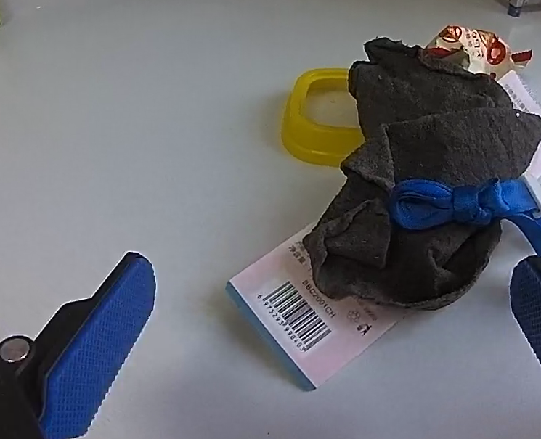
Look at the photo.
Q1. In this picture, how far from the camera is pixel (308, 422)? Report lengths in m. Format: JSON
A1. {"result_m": 0.152}

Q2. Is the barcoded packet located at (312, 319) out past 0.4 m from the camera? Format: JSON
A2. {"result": false}

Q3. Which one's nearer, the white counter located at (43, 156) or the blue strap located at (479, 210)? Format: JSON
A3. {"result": "blue strap"}

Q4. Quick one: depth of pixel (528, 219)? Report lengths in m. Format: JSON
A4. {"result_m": 0.157}

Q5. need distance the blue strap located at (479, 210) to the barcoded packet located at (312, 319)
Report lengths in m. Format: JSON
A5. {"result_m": 0.075}

